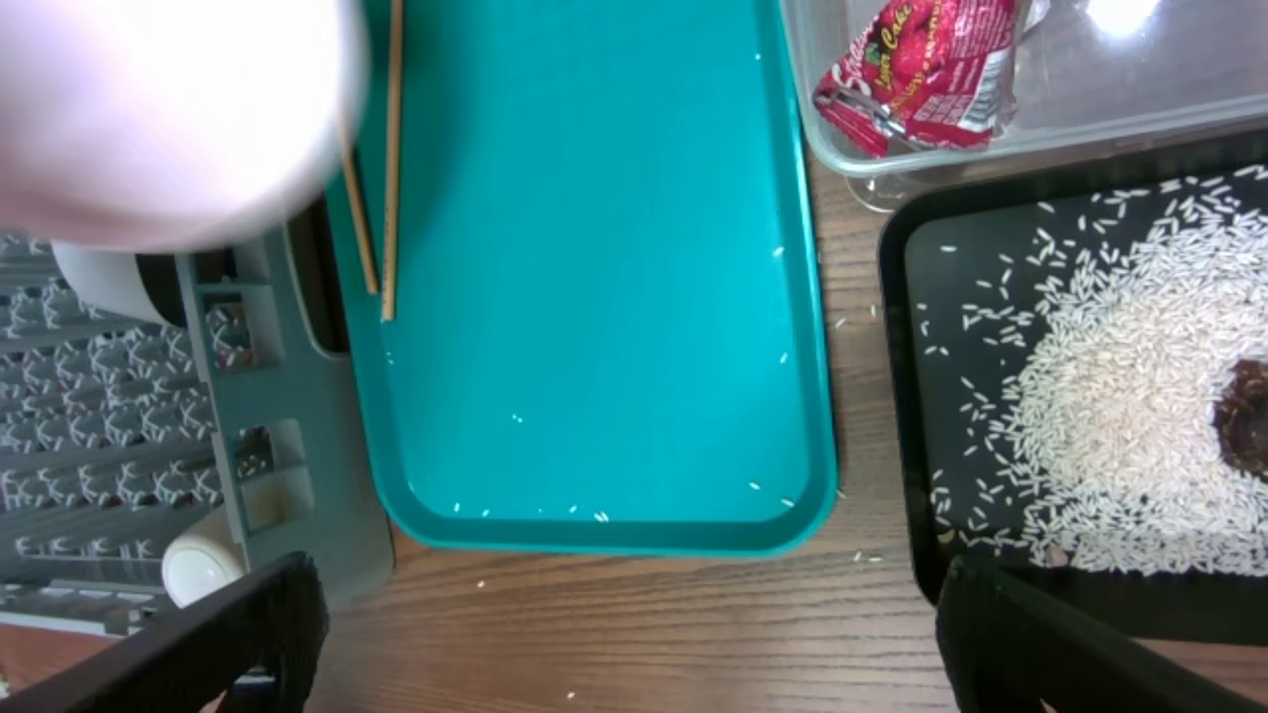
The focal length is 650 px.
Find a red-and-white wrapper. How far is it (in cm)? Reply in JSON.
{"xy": [918, 88], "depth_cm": 21.5}
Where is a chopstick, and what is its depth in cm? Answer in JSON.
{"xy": [393, 165], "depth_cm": 40.5}
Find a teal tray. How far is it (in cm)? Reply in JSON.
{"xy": [591, 373], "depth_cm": 37.3}
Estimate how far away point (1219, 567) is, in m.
0.266
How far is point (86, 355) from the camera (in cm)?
54.7
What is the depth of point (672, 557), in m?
0.371
